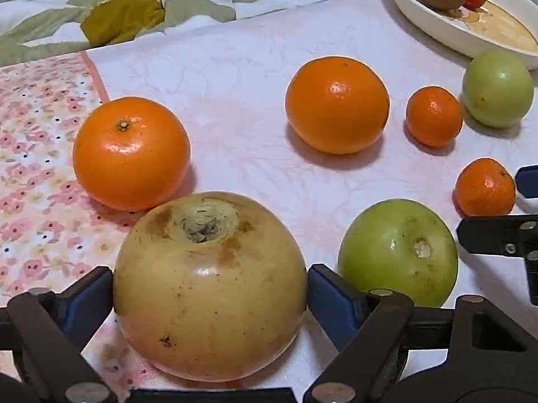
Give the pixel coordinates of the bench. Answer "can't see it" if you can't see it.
can't see it

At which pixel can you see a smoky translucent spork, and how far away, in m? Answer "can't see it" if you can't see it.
can't see it

